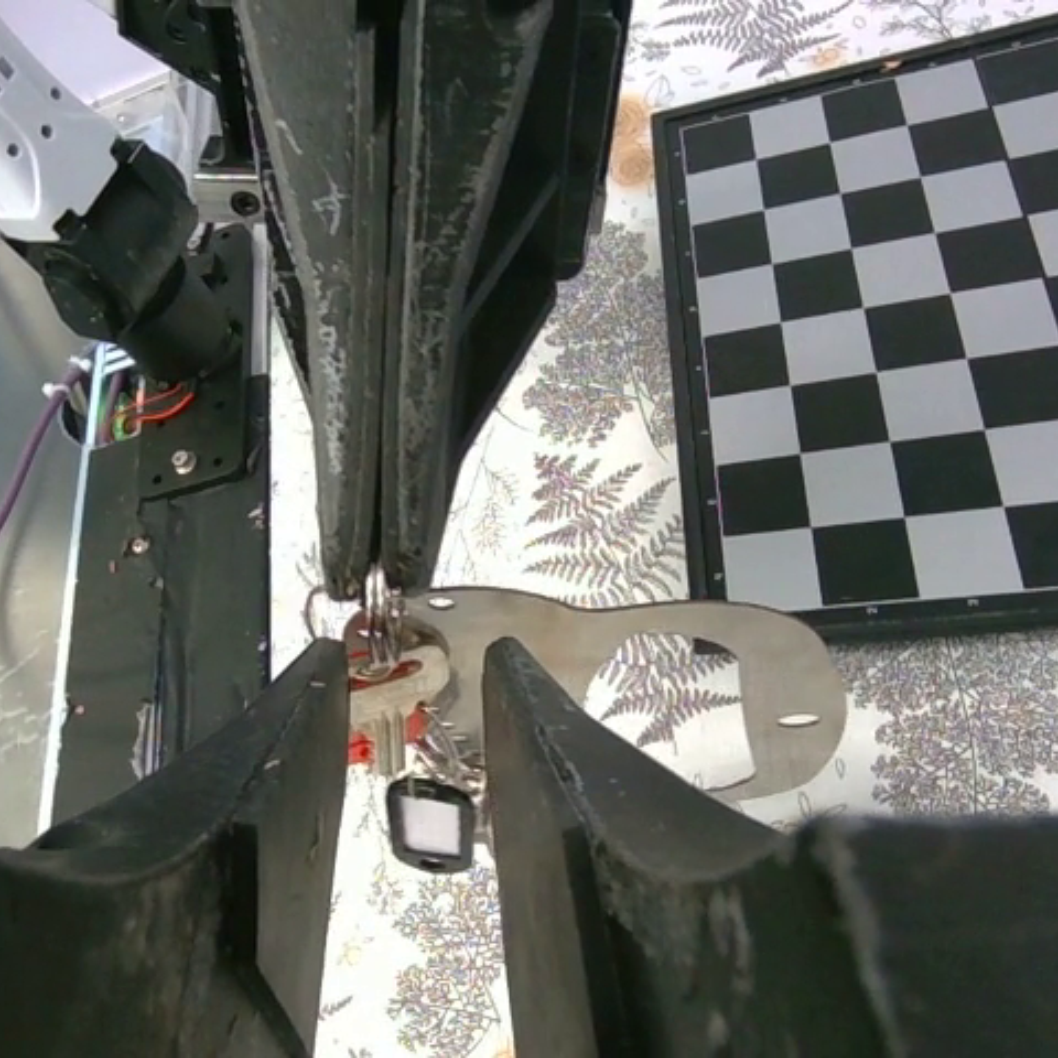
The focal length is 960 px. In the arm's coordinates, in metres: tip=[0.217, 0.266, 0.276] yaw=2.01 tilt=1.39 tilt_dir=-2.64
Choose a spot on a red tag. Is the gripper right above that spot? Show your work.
Red tag: pixel (422, 719)
Spot straight below the gripper: (447, 690)
Gap right in the picture ≈ -0.005 m
Gap up in the picture ≈ -0.004 m
Picture right, in the arm's axes = (cos(yaw), sin(yaw)) = (cos(2.01), sin(2.01)) = (-0.425, 0.905)
Picture up, in the arm's axes = (-sin(yaw), cos(yaw)) = (-0.905, -0.425)
Move = gap right × picture right + gap up × picture up = -0.005 × (-0.425, 0.905) + (-0.004) × (-0.905, -0.425) = (0.006, -0.003) m
Target = tip + move = (0.217, 0.266) + (0.006, -0.003) = (0.223, 0.263) m
Length of the move = √(0.006² + (-0.003)²) = 0.007 m
Lined up (within 0.02 m)? 0.007 < 0.02, so yes
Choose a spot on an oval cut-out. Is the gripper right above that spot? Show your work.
Oval cut-out: pixel (710, 684)
Spot straight below the gripper: (447, 690)
Gap right in the picture ≈ 0.033 m
Gap up in the picture ≈ 0.085 m
Picture right, in the arm's axes = (cos(yaw), sin(yaw)) = (cos(2.01), sin(2.01)) = (-0.425, 0.905)
Picture up, in the arm's axes = (-sin(yaw), cos(yaw)) = (-0.905, -0.425)
Move = gap right × picture right + gap up × picture up = 0.033 × (-0.425, 0.905) + 0.085 × (-0.905, -0.425) = (-0.091, -0.006) m
Target = tip + move = (0.217, 0.266) + (-0.091, -0.006) = (0.126, 0.260) m
Length of the move = √((-0.091)² + (-0.006)²) = 0.091 m
Lined up (within 0.02 m)? 0.091 ≥ 0.02, so no
